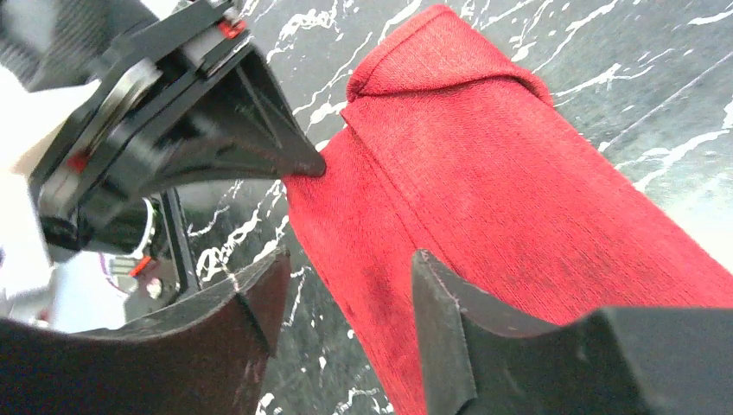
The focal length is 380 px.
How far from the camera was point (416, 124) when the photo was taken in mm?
221

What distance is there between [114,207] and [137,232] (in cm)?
27.1

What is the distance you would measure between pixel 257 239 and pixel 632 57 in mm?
267

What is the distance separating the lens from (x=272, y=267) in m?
0.123

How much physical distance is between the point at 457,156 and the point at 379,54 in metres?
0.078

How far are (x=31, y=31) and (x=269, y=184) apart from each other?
19.0 cm

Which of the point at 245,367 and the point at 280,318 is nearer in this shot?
the point at 245,367

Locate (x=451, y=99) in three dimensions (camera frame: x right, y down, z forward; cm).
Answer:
(4.8, -6.3, 21.0)

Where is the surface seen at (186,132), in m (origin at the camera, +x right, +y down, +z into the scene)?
(-0.073, -0.032, 0.151)

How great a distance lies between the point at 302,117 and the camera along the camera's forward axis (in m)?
0.300

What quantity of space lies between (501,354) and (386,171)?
0.581ft

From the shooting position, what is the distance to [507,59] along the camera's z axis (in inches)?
7.86

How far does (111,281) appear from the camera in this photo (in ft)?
1.453

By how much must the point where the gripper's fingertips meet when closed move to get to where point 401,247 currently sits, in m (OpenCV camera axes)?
(0.027, 0.003, 0.066)

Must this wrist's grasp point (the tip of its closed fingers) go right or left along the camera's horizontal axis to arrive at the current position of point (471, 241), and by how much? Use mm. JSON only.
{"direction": "right", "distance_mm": 62}

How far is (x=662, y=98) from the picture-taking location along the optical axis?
16.3cm

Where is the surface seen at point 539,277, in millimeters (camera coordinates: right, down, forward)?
(79, 31, 171)

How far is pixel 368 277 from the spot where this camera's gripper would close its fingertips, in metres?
0.077

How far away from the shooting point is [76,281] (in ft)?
1.676

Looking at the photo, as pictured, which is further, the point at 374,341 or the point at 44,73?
the point at 374,341

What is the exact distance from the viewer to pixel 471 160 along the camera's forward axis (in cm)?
20.1

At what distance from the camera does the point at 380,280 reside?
218 millimetres

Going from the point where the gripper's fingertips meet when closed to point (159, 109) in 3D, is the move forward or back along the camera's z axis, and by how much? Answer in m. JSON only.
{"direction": "back", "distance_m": 0.019}

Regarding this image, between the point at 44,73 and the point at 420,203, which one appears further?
the point at 420,203

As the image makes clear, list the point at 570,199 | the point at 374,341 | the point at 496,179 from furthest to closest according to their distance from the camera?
1. the point at 374,341
2. the point at 496,179
3. the point at 570,199

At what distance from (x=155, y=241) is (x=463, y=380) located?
0.397 meters

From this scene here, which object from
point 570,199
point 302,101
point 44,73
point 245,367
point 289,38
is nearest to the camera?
point 245,367
